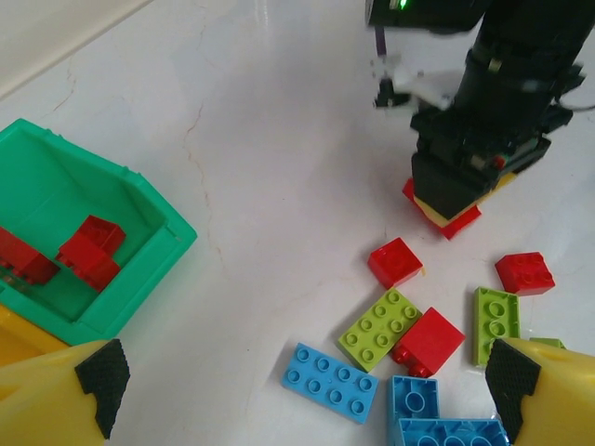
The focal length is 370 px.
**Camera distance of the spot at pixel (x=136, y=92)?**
44.9 centimeters

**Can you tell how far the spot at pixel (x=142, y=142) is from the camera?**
40.5 centimeters

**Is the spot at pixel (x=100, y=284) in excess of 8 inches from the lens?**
yep

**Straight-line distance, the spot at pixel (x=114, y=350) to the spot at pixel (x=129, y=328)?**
23.5 centimeters

